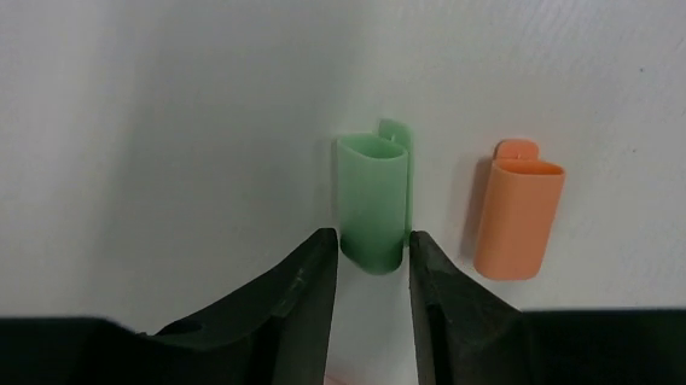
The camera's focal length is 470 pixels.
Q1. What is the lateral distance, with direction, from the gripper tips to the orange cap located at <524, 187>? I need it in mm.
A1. It's 47 mm to the right.

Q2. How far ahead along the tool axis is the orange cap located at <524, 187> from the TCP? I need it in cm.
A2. That'd be 0.8 cm.

